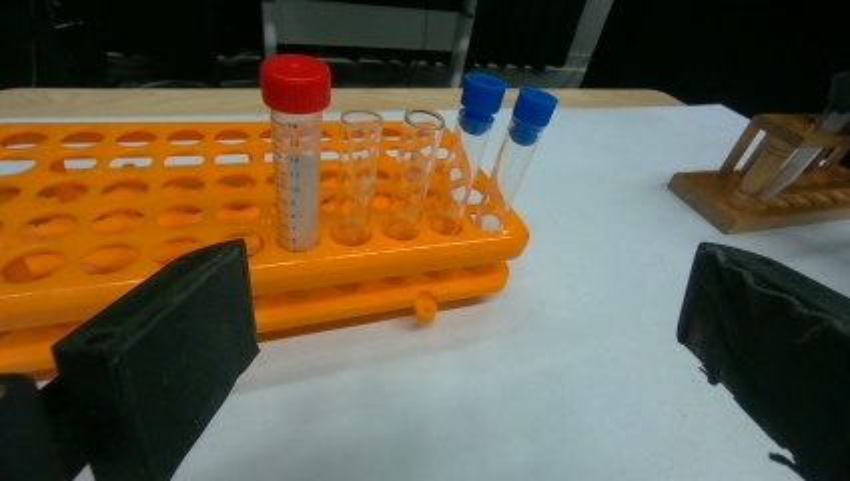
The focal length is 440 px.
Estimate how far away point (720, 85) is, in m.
1.077
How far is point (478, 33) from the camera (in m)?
2.260
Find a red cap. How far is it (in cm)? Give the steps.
Position in the image: (293, 75)
Edges: (261, 84), (329, 84)
Size in pixels = 329 − 261 = 68 px
Actual size ≈ 2.0 cm
Depth = focal length × actual size / size in pixels = 440 × 2.0 / 68 = 12.9 cm
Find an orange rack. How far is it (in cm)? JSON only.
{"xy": [125, 195], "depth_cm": 19.2}
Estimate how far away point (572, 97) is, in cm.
57.9
